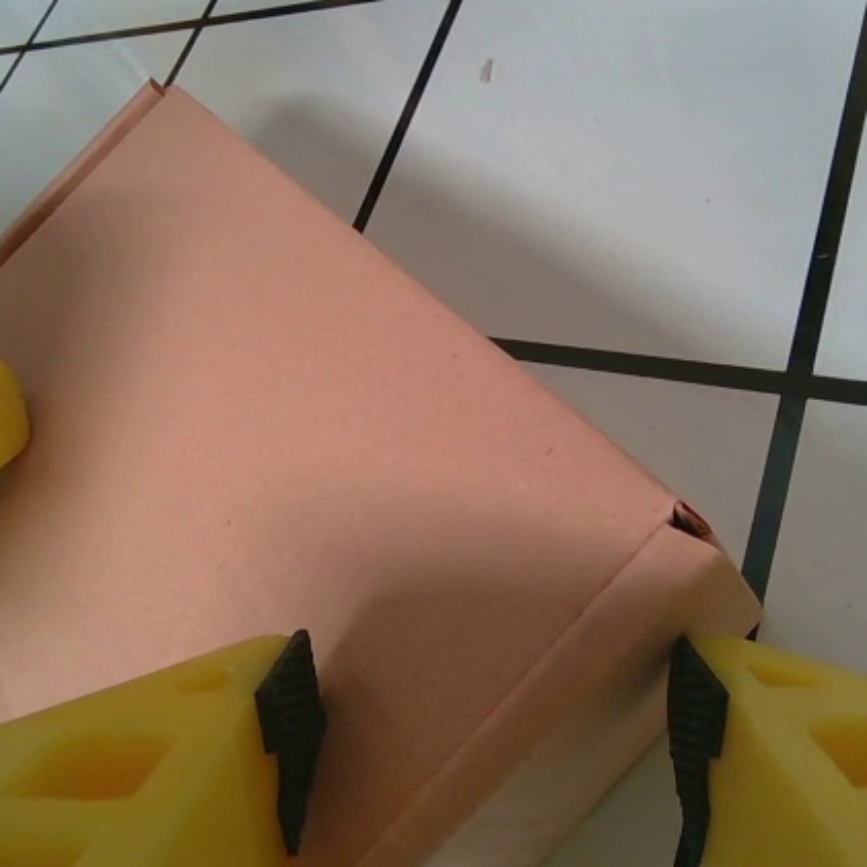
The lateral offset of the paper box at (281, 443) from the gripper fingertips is 2.9 centimeters left.
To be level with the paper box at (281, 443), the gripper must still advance 2.9 centimeters.
